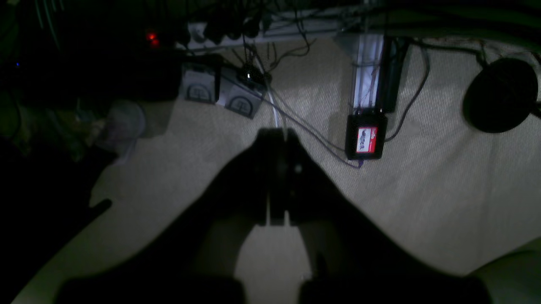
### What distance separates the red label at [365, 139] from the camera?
558 millimeters.

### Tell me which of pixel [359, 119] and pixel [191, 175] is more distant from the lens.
Pixel [191, 175].

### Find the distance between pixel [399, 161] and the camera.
682 millimeters.

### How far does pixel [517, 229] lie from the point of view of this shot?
750 millimeters.

